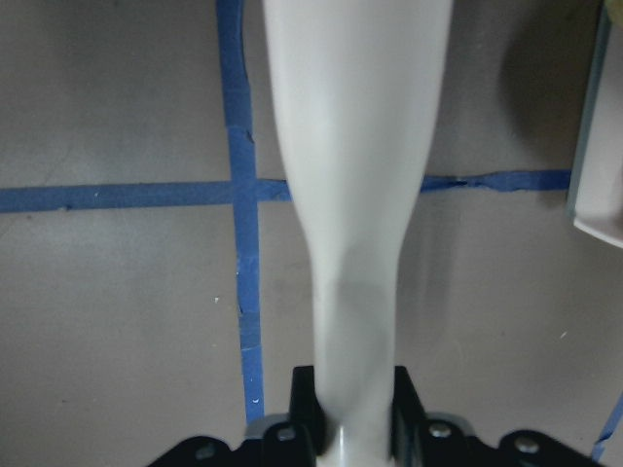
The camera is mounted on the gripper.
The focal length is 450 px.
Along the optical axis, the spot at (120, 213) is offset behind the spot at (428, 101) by 0.057m.
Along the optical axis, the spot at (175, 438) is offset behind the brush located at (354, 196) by 0.125m.
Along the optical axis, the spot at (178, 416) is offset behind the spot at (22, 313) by 0.043m.
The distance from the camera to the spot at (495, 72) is 0.174m.
